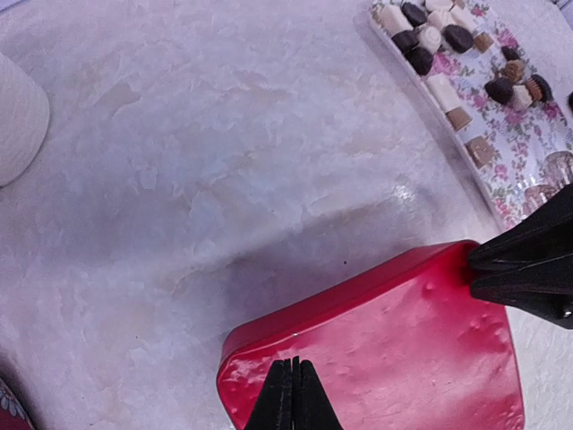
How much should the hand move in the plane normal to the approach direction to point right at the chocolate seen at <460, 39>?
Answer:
The offset is 18.3 cm to the right and 13.8 cm up.
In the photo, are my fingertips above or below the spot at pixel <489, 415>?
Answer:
The fingertips appear above the spot at pixel <489, 415> in the photo.
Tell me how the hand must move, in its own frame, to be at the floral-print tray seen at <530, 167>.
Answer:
About 26.1 cm to the right, 1.5 cm up and 20.0 cm forward.
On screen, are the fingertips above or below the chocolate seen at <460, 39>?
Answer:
In the picture, the fingertips are below the chocolate seen at <460, 39>.
